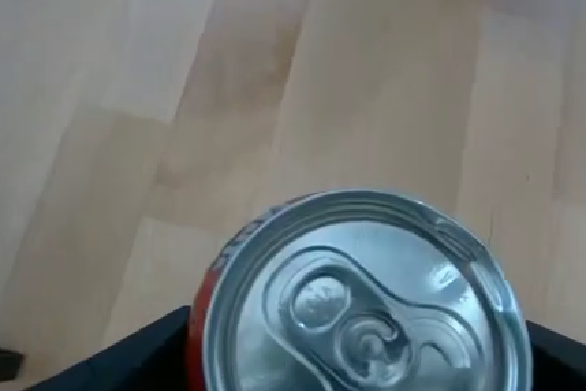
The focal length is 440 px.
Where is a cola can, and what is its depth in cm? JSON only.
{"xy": [359, 346], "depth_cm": 7.8}
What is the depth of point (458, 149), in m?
0.216
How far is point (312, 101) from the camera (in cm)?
21.8
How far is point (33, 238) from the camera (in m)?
0.195
